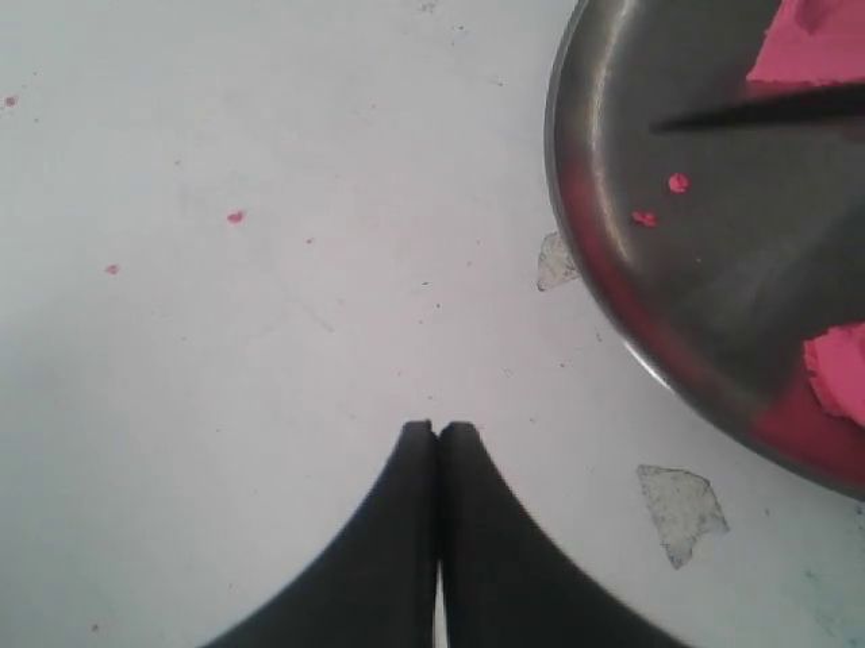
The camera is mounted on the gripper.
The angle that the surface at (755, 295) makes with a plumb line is 88 deg.
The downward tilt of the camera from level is 69 deg.
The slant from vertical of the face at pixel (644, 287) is 71 deg.
